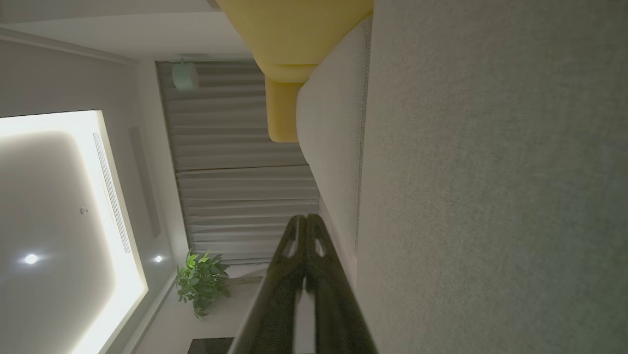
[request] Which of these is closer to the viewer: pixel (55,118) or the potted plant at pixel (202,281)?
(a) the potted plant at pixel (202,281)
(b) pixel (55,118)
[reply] b
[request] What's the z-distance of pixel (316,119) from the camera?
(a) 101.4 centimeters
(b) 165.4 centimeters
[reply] a
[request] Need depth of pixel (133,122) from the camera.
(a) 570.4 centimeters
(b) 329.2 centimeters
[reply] b
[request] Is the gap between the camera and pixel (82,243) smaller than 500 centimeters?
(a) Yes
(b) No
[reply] a
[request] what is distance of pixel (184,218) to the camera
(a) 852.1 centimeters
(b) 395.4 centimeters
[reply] b
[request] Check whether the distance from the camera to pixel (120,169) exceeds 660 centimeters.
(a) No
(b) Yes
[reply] a
